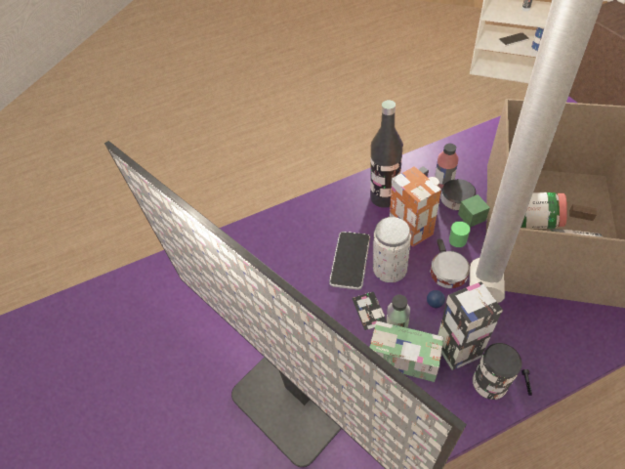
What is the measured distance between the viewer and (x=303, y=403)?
956mm

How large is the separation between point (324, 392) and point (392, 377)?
27.0cm

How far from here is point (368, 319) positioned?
1078 millimetres

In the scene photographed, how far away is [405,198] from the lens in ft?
3.606

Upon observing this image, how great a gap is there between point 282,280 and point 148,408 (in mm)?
633

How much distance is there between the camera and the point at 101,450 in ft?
3.138

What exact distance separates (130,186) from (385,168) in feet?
2.004

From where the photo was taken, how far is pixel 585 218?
1.186m

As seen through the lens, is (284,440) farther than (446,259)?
No

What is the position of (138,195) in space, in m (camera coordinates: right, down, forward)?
(-0.278, -0.062, 0.775)

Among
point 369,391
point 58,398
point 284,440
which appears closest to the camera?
point 369,391

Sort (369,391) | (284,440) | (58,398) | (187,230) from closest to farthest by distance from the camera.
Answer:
(369,391) → (187,230) → (284,440) → (58,398)

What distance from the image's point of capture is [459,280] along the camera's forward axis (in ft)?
3.554

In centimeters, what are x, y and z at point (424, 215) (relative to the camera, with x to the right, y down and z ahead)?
(25.6, -4.4, 111.3)

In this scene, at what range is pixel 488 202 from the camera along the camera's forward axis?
4.002 feet

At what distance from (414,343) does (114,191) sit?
1.977m

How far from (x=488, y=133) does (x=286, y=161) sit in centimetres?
125.4

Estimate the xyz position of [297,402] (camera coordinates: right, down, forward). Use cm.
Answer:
(-3.0, 33.5, 97.1)

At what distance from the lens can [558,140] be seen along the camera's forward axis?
1.215m

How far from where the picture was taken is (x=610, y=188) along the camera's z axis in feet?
4.017

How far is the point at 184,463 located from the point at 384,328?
1.528ft

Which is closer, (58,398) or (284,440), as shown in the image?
(284,440)

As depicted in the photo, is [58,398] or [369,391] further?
[58,398]
